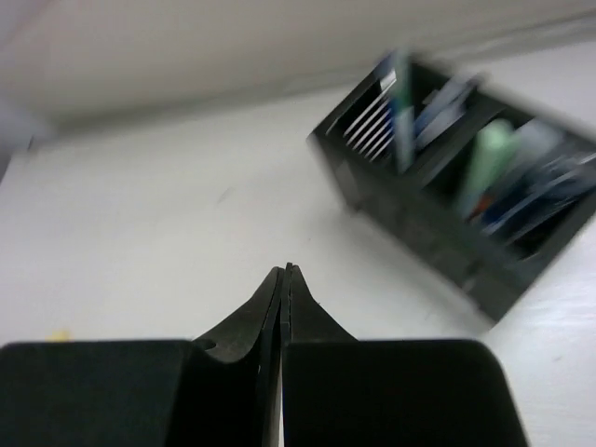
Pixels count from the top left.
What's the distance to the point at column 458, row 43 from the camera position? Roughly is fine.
45cm.
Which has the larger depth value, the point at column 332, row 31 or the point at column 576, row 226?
The point at column 332, row 31.
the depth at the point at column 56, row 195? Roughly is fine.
59cm.
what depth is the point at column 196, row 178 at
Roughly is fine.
50cm.
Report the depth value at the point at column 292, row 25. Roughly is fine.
45cm.
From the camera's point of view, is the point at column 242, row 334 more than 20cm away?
No.
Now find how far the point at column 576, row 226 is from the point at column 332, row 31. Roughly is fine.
37cm.
